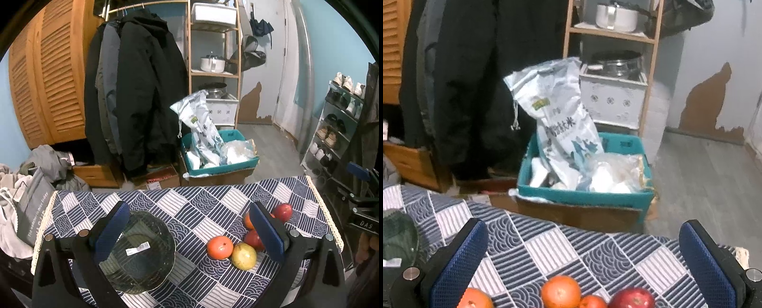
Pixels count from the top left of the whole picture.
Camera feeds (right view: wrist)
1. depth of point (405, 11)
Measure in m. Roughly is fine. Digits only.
0.58
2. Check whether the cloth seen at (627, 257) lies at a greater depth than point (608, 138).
No
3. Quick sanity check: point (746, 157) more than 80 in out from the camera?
No
